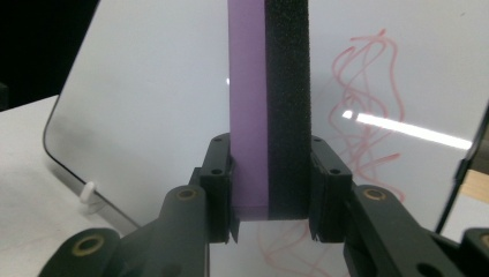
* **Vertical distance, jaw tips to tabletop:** 15.5 cm
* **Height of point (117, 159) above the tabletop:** 5.9 cm
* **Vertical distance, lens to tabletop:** 22.5 cm
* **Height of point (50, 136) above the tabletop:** 4.0 cm
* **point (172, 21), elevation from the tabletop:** 17.1 cm
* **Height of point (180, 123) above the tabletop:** 10.3 cm
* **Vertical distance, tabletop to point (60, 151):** 3.4 cm
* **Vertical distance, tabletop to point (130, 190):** 4.6 cm
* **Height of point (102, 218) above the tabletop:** 0.0 cm
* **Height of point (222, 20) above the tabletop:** 18.0 cm
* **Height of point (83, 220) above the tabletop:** 0.0 cm
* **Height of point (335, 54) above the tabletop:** 17.1 cm
